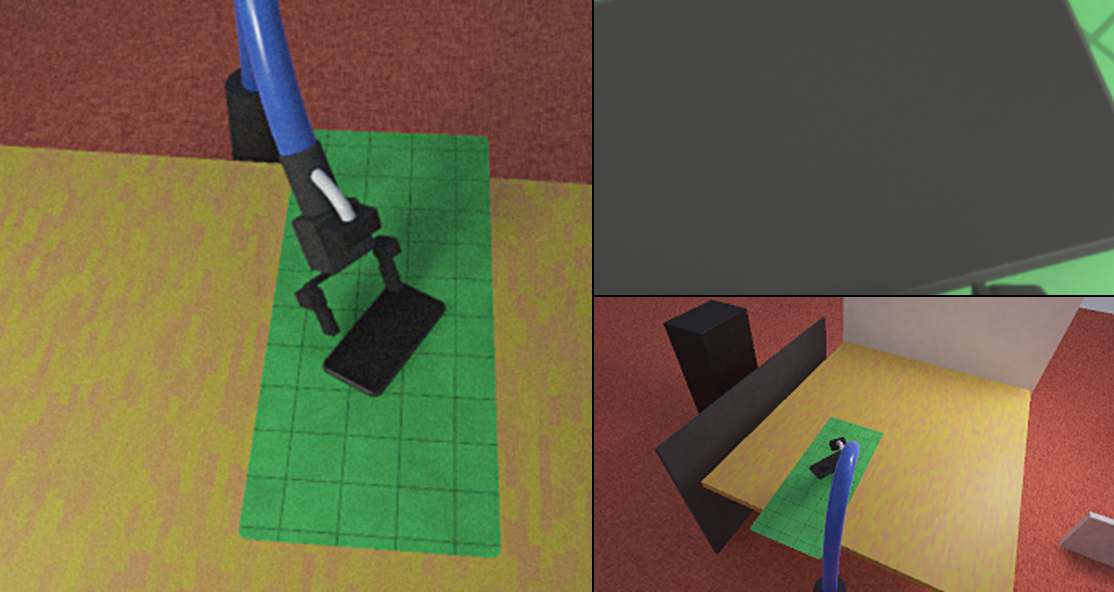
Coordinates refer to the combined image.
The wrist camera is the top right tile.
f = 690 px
The phone seen at (x=731, y=156) appears at a camera distance of 0.132 m.
From where the picture was taken, the surface at (x=961, y=193) is about 0.135 m away.
Straight-line distance, the phone seen at (x=731, y=156) to the surface at (x=961, y=193): 0.044 m.
